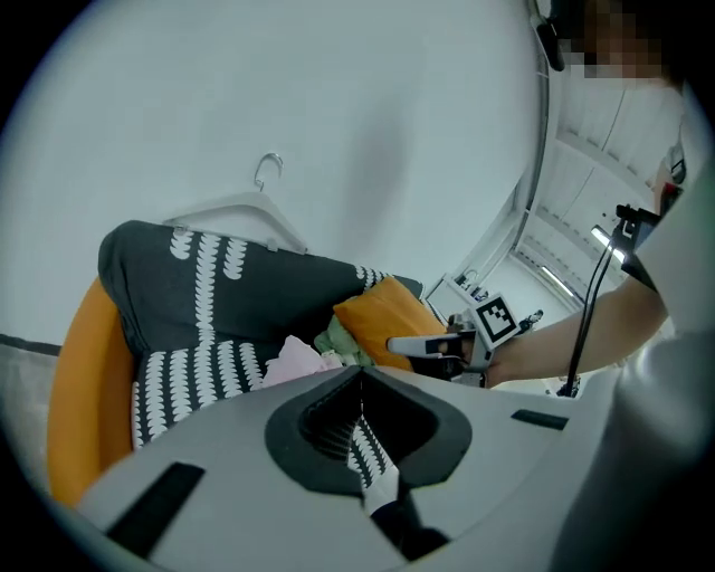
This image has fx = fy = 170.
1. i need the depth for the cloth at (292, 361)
356mm
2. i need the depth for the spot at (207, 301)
330mm
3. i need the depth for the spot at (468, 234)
1179mm
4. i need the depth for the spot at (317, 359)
390mm
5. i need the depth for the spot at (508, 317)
197mm
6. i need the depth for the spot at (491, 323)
199mm
